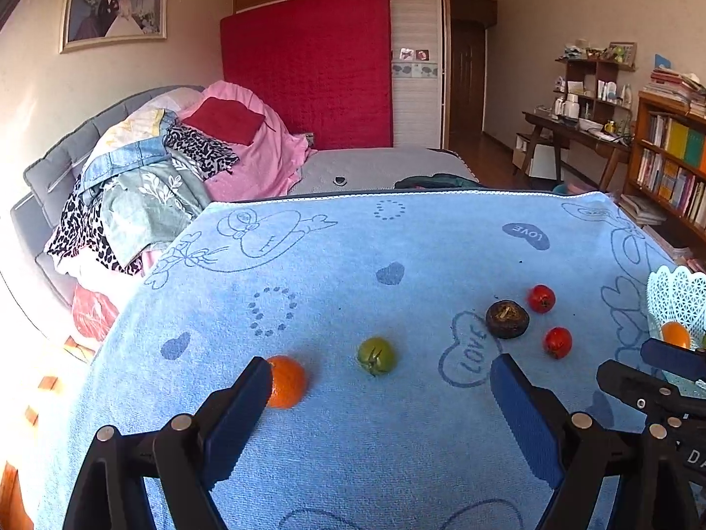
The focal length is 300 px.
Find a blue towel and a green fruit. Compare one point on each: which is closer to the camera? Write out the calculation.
Blue towel: pixel (396, 480), depth ≈ 15.9 cm
Green fruit: pixel (374, 353), depth ≈ 21.4 cm
Depths: 15.9 < 21.4
Closer to the camera: blue towel
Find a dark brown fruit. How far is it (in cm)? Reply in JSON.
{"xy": [506, 318], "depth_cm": 24.4}
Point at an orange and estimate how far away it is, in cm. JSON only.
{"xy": [290, 382], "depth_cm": 18.8}
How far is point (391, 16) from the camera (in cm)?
229.6
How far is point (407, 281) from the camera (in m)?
0.32
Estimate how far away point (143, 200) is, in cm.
67.8
